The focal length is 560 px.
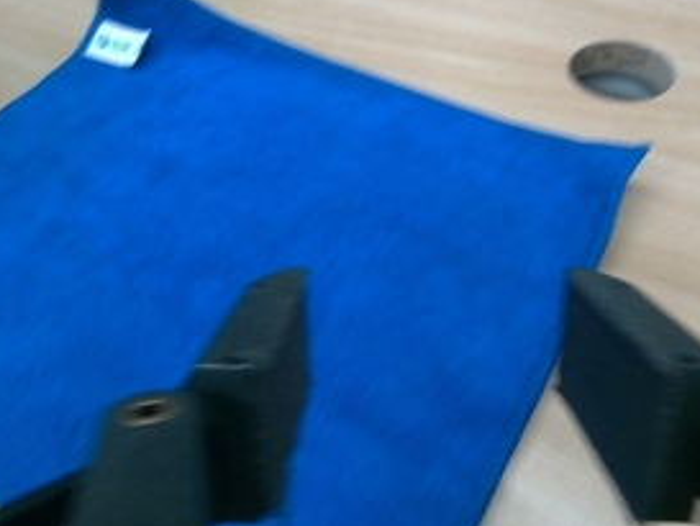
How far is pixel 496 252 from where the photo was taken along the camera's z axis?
20.5 centimetres

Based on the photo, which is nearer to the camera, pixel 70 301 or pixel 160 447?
pixel 160 447

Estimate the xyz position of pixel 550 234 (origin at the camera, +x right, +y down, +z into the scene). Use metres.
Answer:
(0.076, -0.011, 0.207)

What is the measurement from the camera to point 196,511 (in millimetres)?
53

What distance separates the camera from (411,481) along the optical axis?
160 mm

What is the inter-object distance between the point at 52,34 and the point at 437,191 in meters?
0.268

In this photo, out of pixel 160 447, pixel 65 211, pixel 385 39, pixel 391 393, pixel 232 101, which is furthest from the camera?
pixel 385 39

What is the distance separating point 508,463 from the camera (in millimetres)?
161

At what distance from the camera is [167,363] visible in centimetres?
19.6

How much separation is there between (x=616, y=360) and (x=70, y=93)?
31.0 centimetres

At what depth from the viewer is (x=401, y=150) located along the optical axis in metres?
0.246

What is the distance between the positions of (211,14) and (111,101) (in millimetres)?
71

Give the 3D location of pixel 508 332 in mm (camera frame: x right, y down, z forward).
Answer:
(54, 23, 185)

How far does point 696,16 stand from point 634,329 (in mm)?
288

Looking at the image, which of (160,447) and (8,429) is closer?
(160,447)

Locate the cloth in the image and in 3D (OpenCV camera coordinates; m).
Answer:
(232, 186), at (-0.050, -0.033, 0.246)

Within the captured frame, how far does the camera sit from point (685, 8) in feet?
0.943

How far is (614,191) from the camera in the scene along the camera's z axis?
21.1 cm
